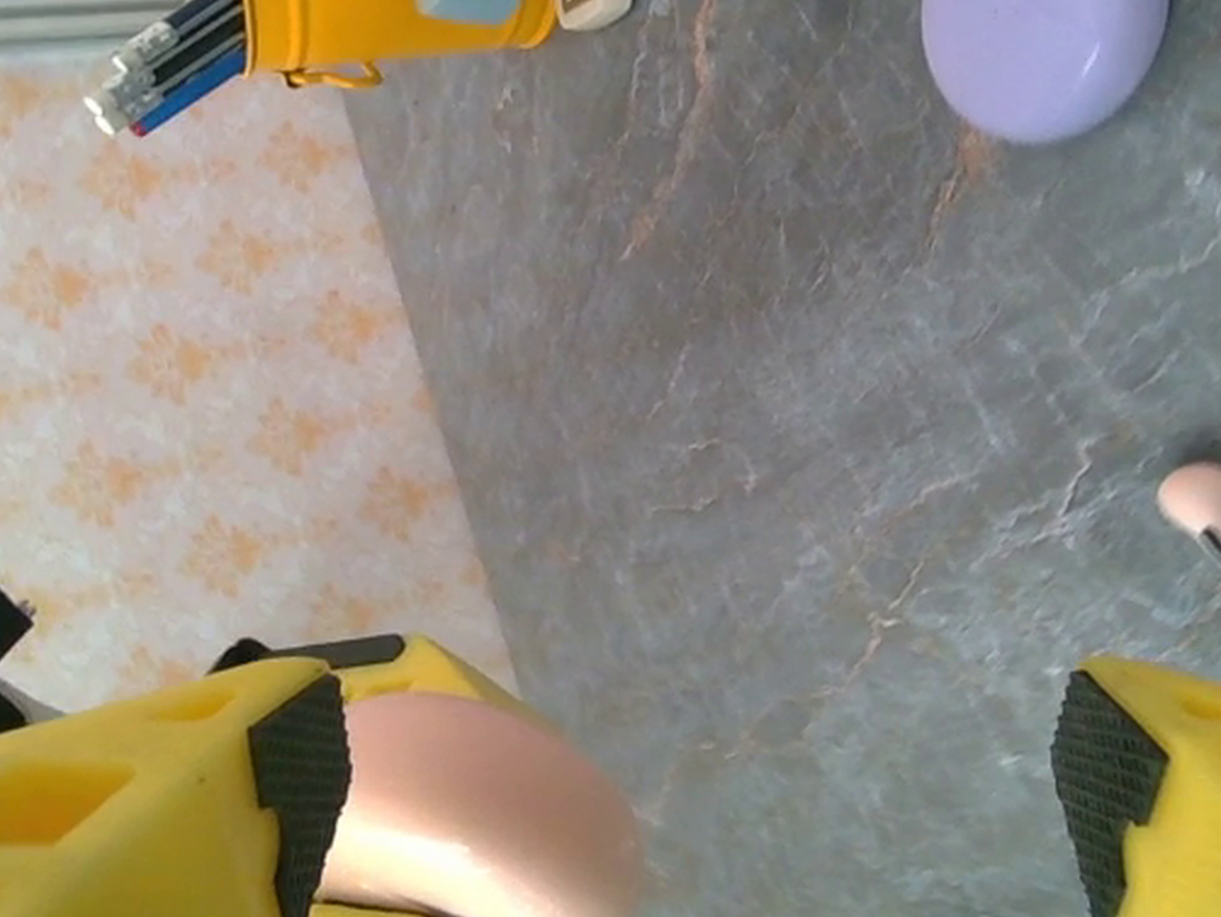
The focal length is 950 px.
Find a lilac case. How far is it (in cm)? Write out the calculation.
Location: (1044, 3)
Opposite edges: (923, 4), (1168, 4)
Size in pixels = 1168 − 923 = 245 px
Real size ≈ 4.7 cm
Depth = focal length × real size ÷ size in pixels = 950 × 4.7 ÷ 245 = 18.2 cm
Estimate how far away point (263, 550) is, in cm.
68.5
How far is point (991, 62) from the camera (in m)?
0.18
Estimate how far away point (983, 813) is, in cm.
26.6
